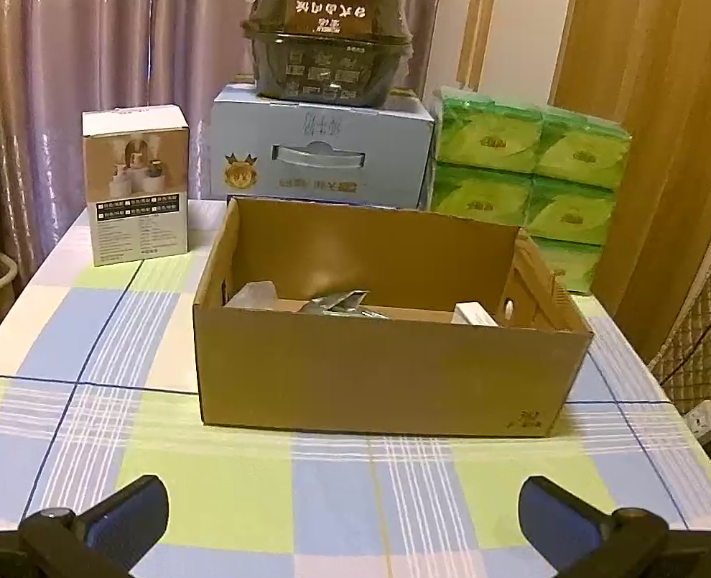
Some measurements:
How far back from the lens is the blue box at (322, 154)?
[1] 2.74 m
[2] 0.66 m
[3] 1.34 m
2
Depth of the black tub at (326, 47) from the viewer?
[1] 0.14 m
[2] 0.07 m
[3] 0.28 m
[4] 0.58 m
4
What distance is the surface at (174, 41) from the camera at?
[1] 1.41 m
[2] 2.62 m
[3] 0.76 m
1
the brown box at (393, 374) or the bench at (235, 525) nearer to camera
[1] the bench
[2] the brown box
1
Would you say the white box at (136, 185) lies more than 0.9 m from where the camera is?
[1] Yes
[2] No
2
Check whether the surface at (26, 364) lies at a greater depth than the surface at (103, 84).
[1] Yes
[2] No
2
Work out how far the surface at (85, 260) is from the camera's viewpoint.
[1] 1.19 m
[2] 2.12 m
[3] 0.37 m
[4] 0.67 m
4
